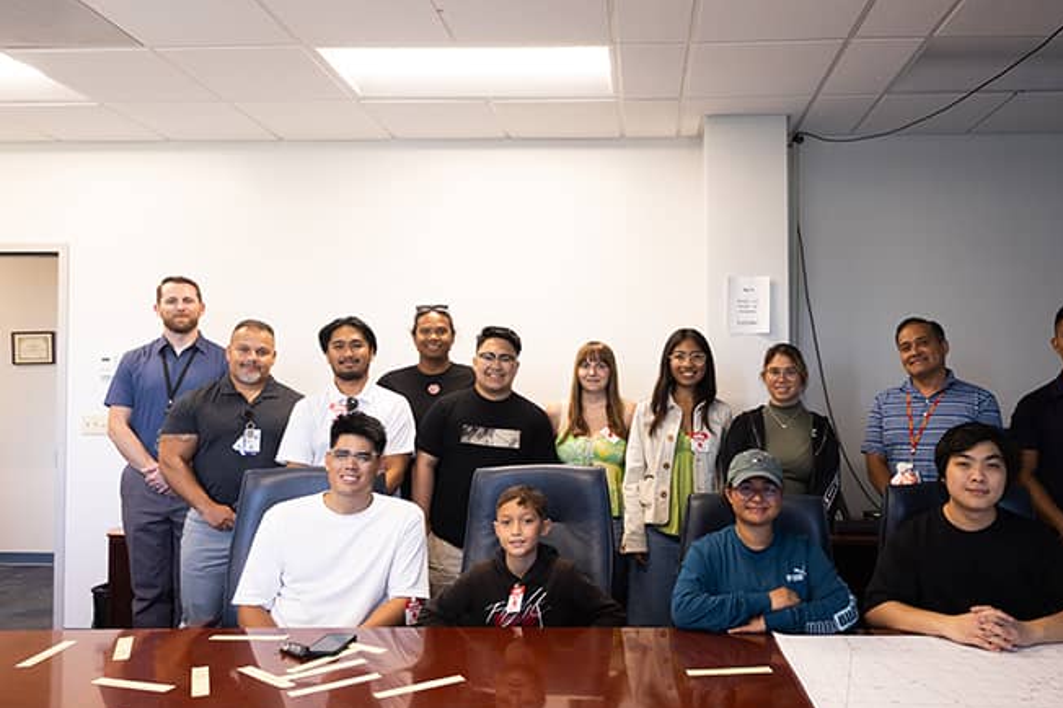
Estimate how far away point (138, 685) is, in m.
1.642
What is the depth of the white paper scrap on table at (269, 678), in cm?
168.5
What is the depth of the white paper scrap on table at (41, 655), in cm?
183.0
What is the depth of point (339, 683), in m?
1.642
